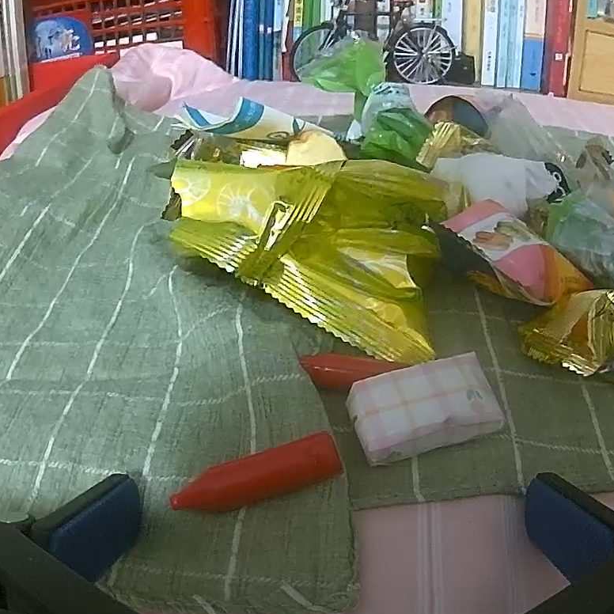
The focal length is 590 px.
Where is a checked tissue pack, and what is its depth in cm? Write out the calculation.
Pixel: (424, 407)
Edge pixels: (354, 428), (492, 389)
Size in pixels = √((492 − 354)² + (428 − 389)²) = 143 px
Real size ≈ 4.1 cm
Depth = focal length × real size / size in pixels = 590 × 4.1 / 143 = 16.9 cm
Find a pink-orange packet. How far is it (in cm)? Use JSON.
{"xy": [515, 252], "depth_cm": 18.3}
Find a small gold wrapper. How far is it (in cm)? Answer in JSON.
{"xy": [594, 331], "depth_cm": 18.5}
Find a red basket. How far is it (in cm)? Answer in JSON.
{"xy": [127, 7], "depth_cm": 49.9}
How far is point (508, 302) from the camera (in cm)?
22.0
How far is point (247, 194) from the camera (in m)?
0.181
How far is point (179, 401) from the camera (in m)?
0.177
